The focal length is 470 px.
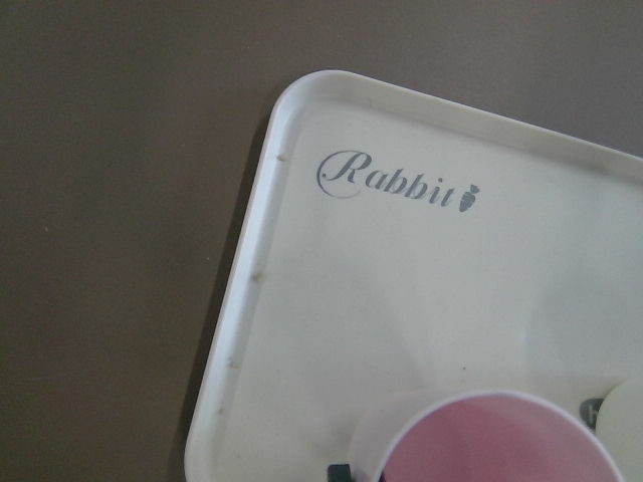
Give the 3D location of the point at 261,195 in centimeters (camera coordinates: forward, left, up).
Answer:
(22.9, 3.0, 2.4)

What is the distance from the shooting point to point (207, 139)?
0.766 feet

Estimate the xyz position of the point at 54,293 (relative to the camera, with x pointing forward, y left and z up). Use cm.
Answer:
(21.0, 12.0, -2.2)

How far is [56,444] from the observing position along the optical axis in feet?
0.653

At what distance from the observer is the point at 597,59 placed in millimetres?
283

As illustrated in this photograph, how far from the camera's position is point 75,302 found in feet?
0.690

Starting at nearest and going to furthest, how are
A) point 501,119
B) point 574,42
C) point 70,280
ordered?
point 70,280 → point 501,119 → point 574,42

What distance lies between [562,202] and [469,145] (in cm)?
6.1

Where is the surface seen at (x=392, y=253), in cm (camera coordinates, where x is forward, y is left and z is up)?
(23.8, -3.6, -0.5)

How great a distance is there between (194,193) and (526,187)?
0.583 feet

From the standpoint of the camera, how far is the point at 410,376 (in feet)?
0.750

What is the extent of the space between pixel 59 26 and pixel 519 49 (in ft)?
0.823

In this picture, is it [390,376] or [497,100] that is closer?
[390,376]

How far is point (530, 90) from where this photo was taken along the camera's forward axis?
271mm

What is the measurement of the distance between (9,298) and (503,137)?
0.848ft

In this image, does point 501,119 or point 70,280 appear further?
point 501,119

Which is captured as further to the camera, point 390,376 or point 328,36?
point 328,36

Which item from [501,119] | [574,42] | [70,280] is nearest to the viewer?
[70,280]

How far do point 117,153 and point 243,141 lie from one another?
6.1 cm

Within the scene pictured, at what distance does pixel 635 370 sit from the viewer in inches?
9.82

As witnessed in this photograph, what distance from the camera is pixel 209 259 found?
0.224 meters

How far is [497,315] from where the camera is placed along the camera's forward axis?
0.242 meters

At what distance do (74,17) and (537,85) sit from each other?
25.3cm
